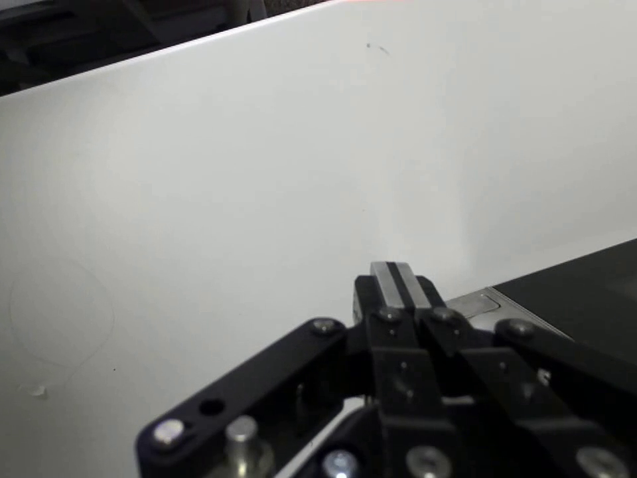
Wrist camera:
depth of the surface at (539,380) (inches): 3.7
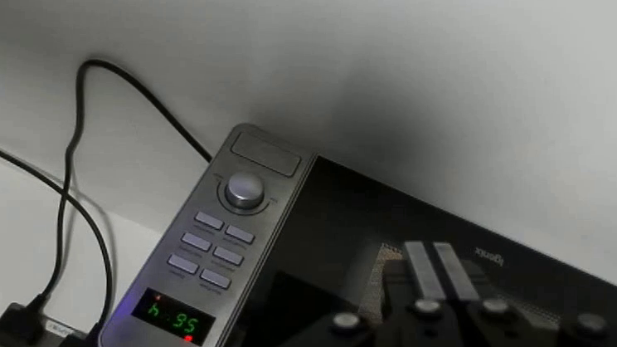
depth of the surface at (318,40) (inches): 17.7
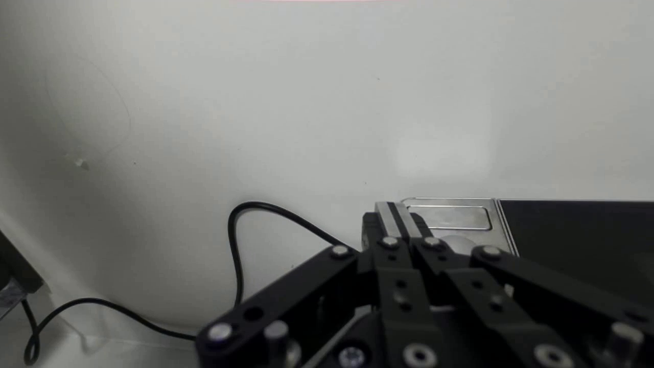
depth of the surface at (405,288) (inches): 3.7
